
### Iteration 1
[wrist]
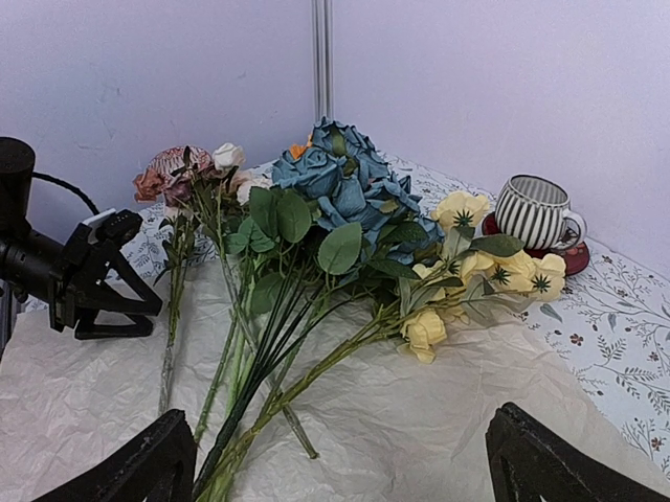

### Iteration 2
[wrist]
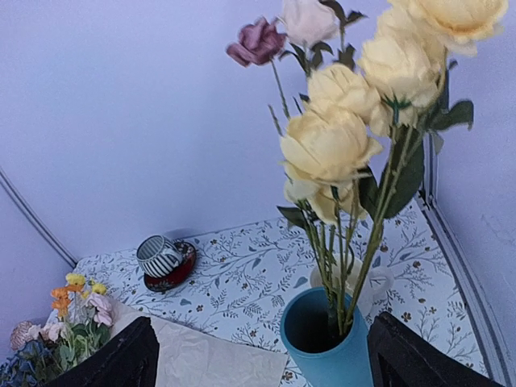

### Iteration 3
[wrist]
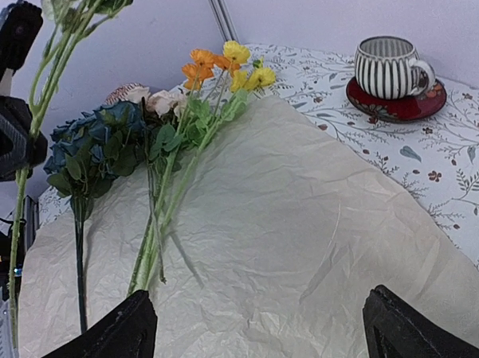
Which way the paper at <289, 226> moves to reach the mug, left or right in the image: right.
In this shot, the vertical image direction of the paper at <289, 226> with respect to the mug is down.
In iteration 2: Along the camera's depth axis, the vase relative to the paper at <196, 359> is closer.
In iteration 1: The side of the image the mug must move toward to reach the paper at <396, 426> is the left.
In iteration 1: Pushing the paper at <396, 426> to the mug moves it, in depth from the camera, farther
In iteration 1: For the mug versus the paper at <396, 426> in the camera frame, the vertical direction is up.
